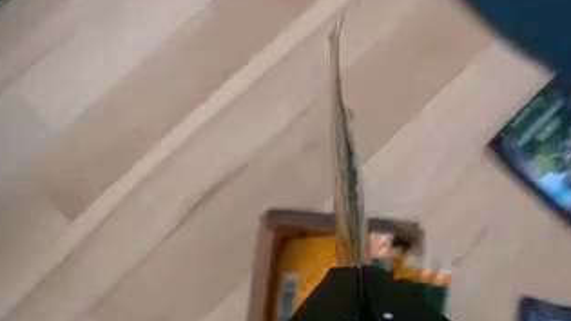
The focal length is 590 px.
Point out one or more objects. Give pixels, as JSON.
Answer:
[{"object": "box", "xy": [305, 278]}]

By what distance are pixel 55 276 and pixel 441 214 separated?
0.219 metres

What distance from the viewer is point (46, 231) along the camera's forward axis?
334 mm

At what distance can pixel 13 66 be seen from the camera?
14.33 inches

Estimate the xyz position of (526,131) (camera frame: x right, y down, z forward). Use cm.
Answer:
(13.6, -1.6, 33.4)

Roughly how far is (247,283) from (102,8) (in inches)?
7.67

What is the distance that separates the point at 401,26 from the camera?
35.8 centimetres

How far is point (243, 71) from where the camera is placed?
355mm

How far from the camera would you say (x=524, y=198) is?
32.5cm

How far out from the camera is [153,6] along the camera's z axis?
37.0 centimetres

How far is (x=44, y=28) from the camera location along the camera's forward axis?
0.370 meters

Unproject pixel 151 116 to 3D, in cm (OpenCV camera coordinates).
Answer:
(-8.0, -2.5, 35.0)

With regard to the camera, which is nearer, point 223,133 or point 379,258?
point 379,258

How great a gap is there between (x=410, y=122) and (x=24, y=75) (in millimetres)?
235

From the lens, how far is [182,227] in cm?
33.1

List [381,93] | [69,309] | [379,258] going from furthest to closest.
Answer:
[381,93] > [69,309] > [379,258]

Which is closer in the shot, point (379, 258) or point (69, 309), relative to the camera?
point (379, 258)

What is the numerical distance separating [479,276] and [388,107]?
0.108 metres
